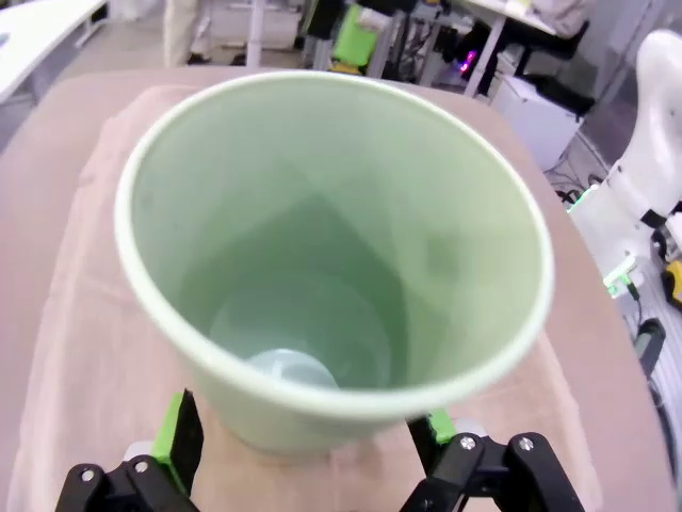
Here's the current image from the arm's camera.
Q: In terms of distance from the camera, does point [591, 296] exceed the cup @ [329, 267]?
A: yes
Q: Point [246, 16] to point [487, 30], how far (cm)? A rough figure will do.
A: 195
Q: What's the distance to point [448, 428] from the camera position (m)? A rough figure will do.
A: 0.10
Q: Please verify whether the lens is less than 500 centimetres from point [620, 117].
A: yes
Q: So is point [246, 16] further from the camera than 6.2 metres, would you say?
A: no
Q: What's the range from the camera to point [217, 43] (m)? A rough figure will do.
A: 2.29
